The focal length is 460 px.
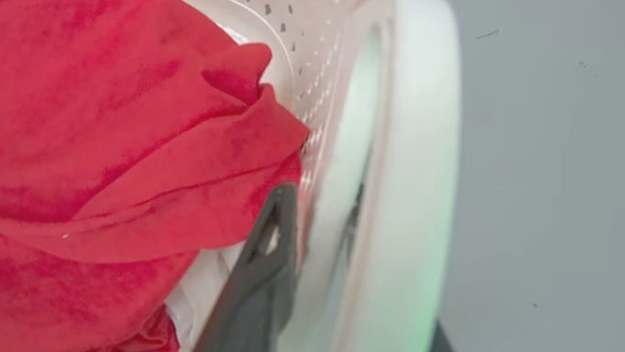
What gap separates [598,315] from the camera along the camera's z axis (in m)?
0.329

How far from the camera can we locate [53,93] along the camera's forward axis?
0.565 feet

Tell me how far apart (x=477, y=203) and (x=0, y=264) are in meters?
0.293

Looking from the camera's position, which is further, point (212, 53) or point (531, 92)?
point (531, 92)

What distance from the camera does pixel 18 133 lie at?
0.169 metres

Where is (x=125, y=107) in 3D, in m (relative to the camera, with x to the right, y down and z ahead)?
(-0.072, -0.026, 0.174)

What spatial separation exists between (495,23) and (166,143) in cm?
28.7

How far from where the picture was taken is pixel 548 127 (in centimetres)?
34.3

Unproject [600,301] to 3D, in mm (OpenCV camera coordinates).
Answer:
(209, 91, 330)

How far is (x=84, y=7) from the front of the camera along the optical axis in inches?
6.99

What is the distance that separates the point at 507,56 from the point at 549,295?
18.0 cm

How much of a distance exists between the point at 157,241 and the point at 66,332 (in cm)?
4.6

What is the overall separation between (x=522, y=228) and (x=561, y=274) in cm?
4.3

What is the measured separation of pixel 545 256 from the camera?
1.096 ft

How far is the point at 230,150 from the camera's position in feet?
0.556

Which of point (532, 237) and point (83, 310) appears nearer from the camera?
point (83, 310)

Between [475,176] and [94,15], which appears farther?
[475,176]

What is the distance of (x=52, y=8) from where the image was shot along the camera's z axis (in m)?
0.176

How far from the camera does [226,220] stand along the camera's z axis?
0.169 meters

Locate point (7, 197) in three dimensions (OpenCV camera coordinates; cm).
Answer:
(-11.1, 0.8, 16.5)
